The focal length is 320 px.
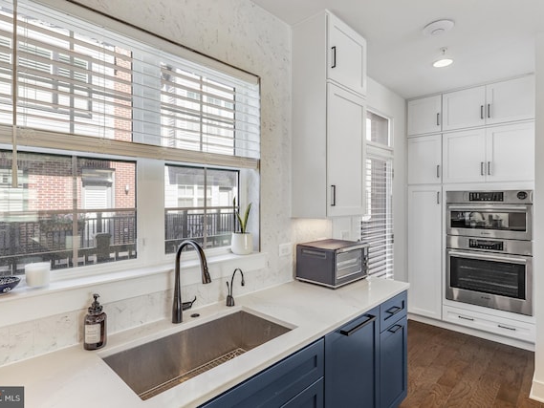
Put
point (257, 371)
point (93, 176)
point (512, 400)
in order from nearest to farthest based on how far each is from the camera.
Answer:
point (257, 371), point (93, 176), point (512, 400)

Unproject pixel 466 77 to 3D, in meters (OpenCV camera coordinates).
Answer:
(1.90, -1.23, 3.19)

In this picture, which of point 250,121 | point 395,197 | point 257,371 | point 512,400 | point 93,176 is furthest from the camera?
point 395,197

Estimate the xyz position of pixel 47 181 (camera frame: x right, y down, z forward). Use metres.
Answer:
(-0.94, -0.10, 1.32)

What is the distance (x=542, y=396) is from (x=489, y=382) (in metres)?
0.32

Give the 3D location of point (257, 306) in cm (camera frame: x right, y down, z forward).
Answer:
(-8, 55, 174)

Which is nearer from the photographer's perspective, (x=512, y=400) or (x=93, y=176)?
(x=93, y=176)

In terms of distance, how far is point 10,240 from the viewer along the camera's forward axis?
123cm

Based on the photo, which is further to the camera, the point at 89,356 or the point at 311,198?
the point at 311,198

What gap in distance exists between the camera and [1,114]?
1.14 meters

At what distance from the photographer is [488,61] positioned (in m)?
2.82

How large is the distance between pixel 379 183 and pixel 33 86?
305 cm

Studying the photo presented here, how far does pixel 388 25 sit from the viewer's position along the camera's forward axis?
2.26m

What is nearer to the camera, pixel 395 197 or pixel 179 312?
pixel 179 312

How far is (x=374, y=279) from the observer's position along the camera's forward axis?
93.1 inches

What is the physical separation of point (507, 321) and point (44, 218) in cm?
387

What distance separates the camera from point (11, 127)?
3.72ft

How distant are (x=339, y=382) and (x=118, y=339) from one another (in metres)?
1.05

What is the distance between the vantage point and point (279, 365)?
1.23m

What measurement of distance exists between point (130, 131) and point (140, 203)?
14.0 inches

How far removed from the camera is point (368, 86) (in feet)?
10.5

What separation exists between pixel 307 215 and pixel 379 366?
3.24 ft

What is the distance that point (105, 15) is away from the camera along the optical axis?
1.36 m
